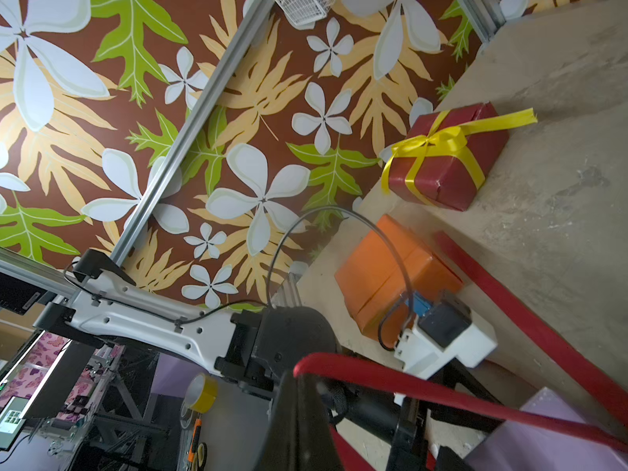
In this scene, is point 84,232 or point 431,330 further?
point 84,232

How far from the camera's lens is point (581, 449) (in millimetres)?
185

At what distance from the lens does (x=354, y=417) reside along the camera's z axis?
0.803 feet

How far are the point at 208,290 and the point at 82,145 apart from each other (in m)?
0.423

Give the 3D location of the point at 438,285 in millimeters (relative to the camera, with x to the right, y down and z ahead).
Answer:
(162, 61, 360)

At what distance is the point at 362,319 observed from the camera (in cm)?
37.7

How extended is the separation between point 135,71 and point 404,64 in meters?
0.571

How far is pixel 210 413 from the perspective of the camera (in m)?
0.736

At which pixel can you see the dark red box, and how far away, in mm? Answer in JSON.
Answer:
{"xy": [449, 179], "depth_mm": 395}

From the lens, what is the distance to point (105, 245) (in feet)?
1.948

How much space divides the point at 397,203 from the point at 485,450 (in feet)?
1.352

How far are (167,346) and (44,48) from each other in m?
0.550

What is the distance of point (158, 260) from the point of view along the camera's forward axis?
2.118ft

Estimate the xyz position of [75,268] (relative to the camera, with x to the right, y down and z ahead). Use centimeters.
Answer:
(-27.8, 3.6, 28.7)

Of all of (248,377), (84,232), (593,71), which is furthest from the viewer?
(84,232)

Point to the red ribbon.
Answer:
(449, 397)

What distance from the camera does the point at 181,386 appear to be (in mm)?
835

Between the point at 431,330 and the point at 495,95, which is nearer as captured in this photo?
the point at 431,330

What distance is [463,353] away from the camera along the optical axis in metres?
0.207
